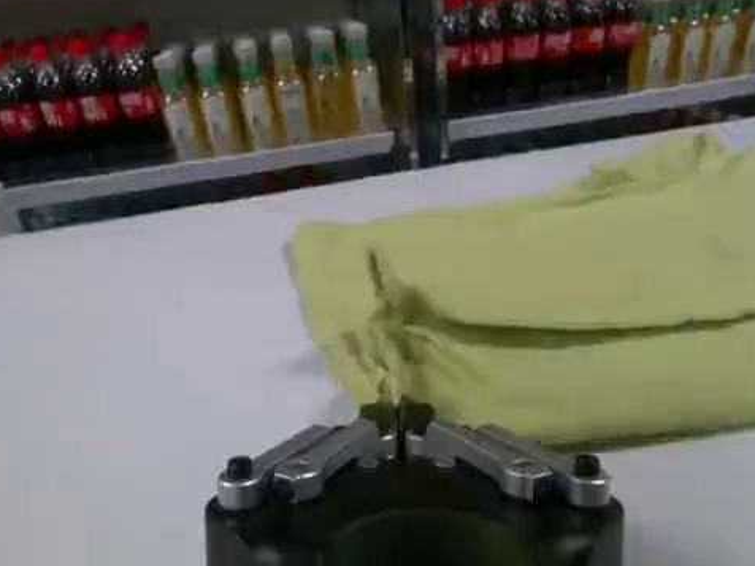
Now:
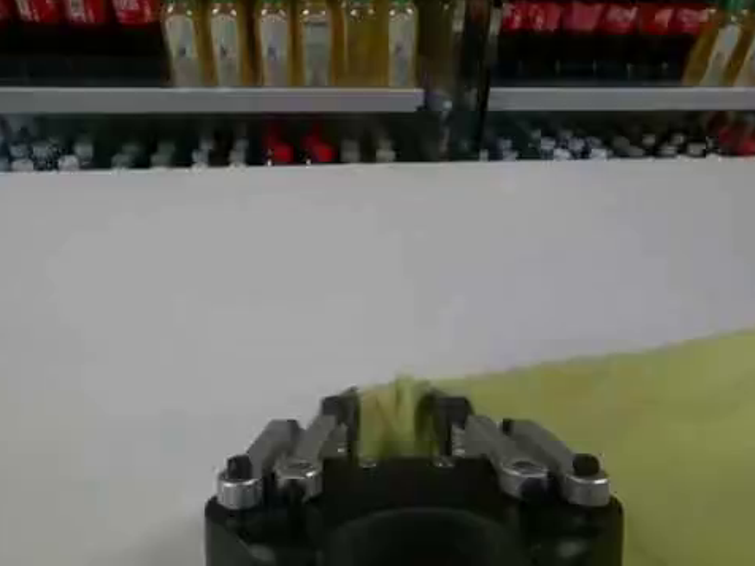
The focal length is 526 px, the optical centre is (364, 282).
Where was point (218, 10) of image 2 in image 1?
[207, 93]
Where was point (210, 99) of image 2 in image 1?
[210, 167]
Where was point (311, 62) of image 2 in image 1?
[292, 124]
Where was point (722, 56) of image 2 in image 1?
[659, 61]
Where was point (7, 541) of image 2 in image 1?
[54, 421]
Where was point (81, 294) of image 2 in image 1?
[100, 294]
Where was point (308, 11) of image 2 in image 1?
[283, 82]
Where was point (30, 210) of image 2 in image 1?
[62, 251]
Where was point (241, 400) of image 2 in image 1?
[211, 336]
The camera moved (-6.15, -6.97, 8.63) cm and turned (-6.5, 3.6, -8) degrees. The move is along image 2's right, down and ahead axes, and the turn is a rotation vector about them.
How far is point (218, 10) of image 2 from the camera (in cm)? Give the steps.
Match in image 1: (207, 93)
Lens distortion: small
Corrected for the turn = (207, 93) rotated by (6.5, -3.6, 8) degrees = (196, -7)
Disparity in x = 196 − 218 = -22 px
Pixels from centre = 196 − 364 = -168 px
Depth = (focal length × move right − pixels from centre × move ahead) ÷ disparity = (526 × (-6.15) − (-168) × 8.63) ÷ (-22) = (-3234.9 − (-1449.84)) ÷ (-22) = -1785.06 ÷ (-22) = 81.1 cm
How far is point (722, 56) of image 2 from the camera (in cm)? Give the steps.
Match in image 1: (659, 61)
Lens distortion: small
Corrected for the turn = (659, 61) rotated by (6.5, -3.6, 8) degrees = (663, 39)
Disparity in x = 663 − 722 = -59 px
Pixels from centre = 663 − 364 = 299 px
Depth = (focal length × move right − pixels from centre × move ahead) ÷ disparity = (526 × (-6.15) − 299 × 8.63) ÷ (-59) = (-3234.9 − 2580.37) ÷ (-59) = -5815.27 ÷ (-59) = 98.6 cm
